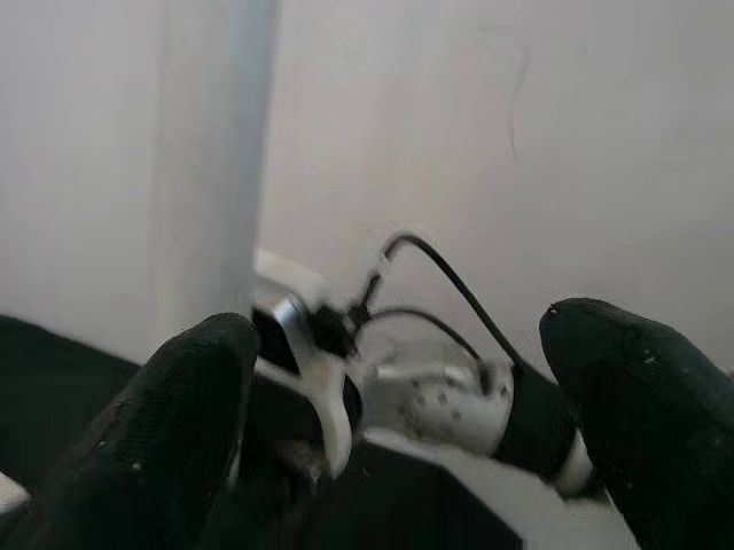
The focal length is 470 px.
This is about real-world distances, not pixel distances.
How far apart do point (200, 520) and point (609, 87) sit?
0.439m

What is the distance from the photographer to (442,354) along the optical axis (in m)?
0.285

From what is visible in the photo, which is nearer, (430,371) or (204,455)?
(204,455)

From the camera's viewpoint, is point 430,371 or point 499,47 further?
point 499,47

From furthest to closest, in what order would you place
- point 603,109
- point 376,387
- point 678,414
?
1. point 603,109
2. point 376,387
3. point 678,414

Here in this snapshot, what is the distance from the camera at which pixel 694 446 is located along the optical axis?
63 millimetres

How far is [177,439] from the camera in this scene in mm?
67

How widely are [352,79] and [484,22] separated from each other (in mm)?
126

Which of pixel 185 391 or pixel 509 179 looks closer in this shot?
pixel 185 391

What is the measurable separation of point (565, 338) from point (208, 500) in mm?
73

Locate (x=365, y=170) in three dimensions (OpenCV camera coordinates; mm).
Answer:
(-9, -102, 462)

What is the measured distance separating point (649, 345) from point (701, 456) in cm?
1.7

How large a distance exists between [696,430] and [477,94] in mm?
408

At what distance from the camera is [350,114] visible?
17.77 inches

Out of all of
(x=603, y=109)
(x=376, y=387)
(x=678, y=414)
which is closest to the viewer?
(x=678, y=414)

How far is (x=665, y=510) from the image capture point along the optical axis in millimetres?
68

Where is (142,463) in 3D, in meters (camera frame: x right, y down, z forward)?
(-0.030, 0.024, 0.060)

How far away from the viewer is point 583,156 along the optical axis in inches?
16.39

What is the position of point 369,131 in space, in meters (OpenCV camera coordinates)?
(-0.004, -0.138, 0.452)

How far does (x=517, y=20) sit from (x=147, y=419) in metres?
0.439

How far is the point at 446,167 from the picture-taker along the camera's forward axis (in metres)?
0.445

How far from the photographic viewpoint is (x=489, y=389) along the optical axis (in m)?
0.278

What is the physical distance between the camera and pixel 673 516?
6.6 cm
